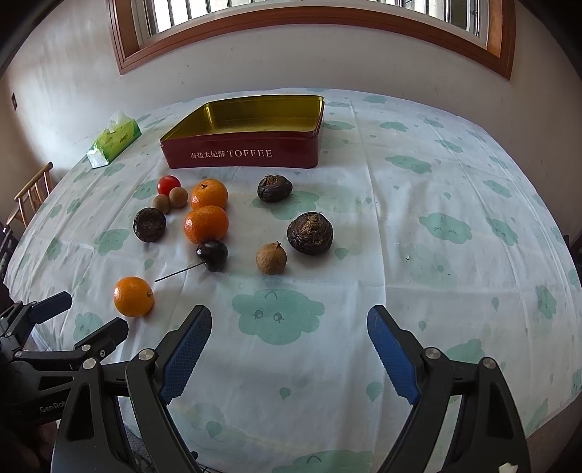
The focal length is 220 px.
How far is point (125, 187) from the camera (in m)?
0.292
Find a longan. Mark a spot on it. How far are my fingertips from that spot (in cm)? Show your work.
Where the fingertips would meet: pixel (292, 308), depth: about 12.9 cm
Longan: pixel (271, 258), depth: about 17.2 cm
Forward = object depth - fingertip depth = 17.2 - 12.9 = 4.3 cm
Right of the fingertips: about -1.5 cm
Down from the fingertips: about -2.8 cm
Total distance = sqrt(forward^2 + right^2 + down^2) = sqrt(4.3^2 + (-1.5)^2 + (-2.8)^2) = 5.3 cm
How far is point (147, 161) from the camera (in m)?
0.335
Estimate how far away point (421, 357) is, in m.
0.065
